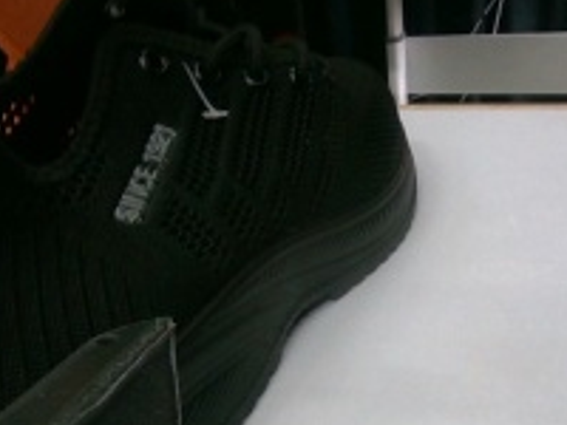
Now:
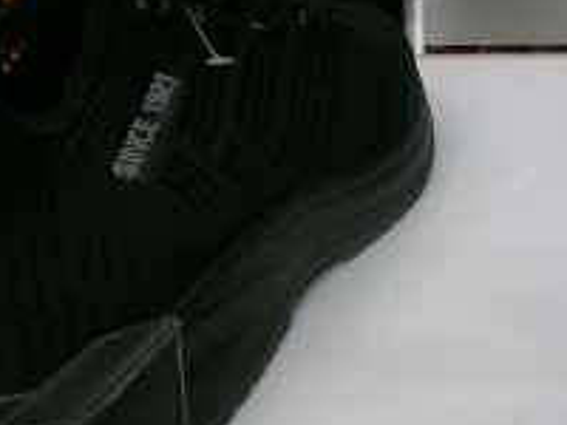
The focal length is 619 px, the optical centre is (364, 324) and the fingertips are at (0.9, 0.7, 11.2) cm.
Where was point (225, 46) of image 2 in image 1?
[220, 100]
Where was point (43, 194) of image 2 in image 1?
[50, 237]
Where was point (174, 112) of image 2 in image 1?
[173, 160]
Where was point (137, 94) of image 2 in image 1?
[138, 145]
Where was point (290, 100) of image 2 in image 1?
[281, 150]
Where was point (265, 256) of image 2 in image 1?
[256, 295]
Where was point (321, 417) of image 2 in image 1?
out of view
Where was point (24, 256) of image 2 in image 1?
[31, 295]
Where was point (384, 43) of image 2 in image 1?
[368, 96]
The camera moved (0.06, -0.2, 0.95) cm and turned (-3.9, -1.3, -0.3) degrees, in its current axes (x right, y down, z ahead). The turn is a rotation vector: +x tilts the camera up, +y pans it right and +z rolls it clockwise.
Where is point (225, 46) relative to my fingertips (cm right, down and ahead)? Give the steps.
In image 1: (220, 100)
Lens distortion: small
With the camera's turn undone = (220, 100) rotated by (3.9, 1.3, 0.3) degrees = (232, 52)
Shift in x = 232 − 225 = 7 px, too small to triangulate
Depth by eye ≈ 19.0 cm
Right of the camera = (x − centre x) × depth / focal length = (225 − 364) × 19.0 / 619 = -4.3 cm
Down from the camera = (y − centre y) × depth / focal length = (46 − 324) × 19.0 / 619 = -8.5 cm
From the fingertips = (right, down, depth) − fingertips = (-4.3, -8.5, 19.0) − (0.9, 0.7, 11.2) = (-5.2, -9.2, 7.8) cm
Between the fingers? no
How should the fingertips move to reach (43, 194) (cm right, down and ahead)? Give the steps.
In image 1: (50, 237)
Lens distortion: small
With the camera's turn undone = (50, 237) rotated by (3.9, 1.3, 0.3) degrees = (64, 193)
Shift in x = 64 − 43 = 21 px
Pixels from centre = 64 − 364 = -300 px
Depth = (focal length × move right − pixels from centre × move ahead) / shift = (619 × 0.06 − (-300) × 0.95) / 21 = (37.14 − (-285)) / 21 = 322.14 / 21 = 15.3 cm
Right of the camera = (x − centre x) × depth / focal length = (43 − 364) × 15.3 / 619 = -7.9 cm
Down from the camera = (y − centre y) × depth / focal length = (194 − 324) × 15.3 / 619 = -3.2 cm
From the fingertips = (right, down, depth) − fingertips = (-7.9, -3.2, 15.3) − (0.9, 0.7, 11.2) = (-8.8, -3.9, 4.1) cm
Between the fingers? no
